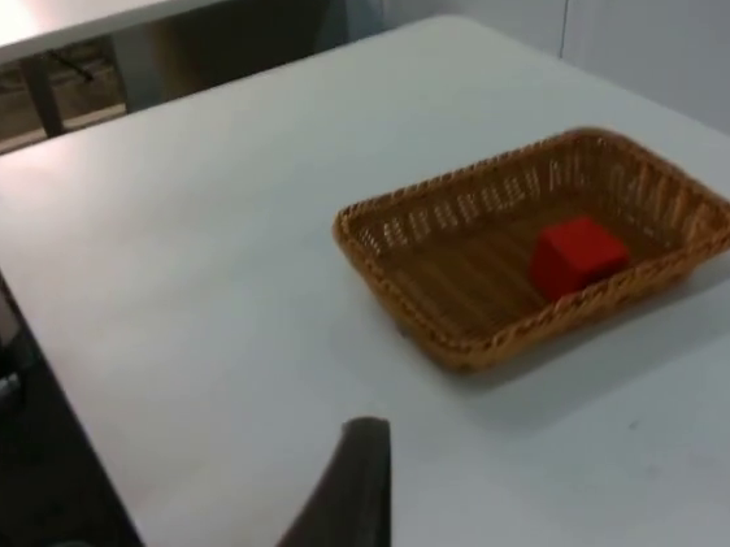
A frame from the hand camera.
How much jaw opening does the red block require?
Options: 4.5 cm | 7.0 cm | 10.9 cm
7.0 cm
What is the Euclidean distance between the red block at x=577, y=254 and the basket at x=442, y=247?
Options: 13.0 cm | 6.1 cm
13.0 cm
